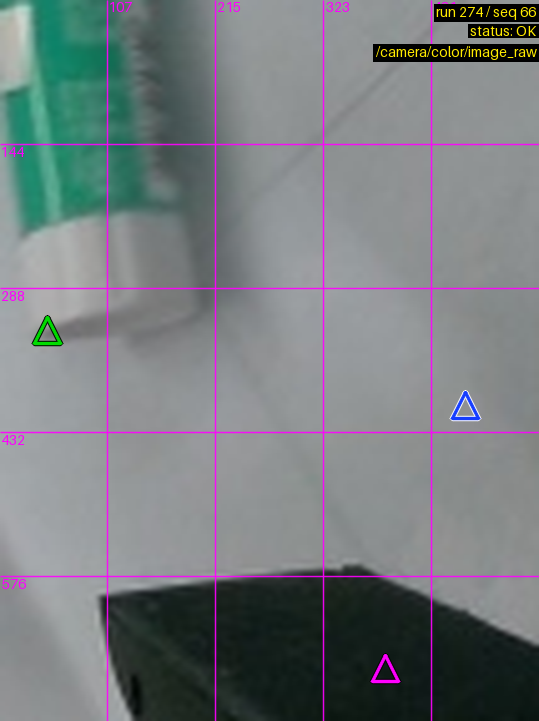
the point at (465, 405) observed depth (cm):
15.0
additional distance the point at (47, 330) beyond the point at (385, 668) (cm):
7.2
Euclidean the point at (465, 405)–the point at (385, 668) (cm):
6.5
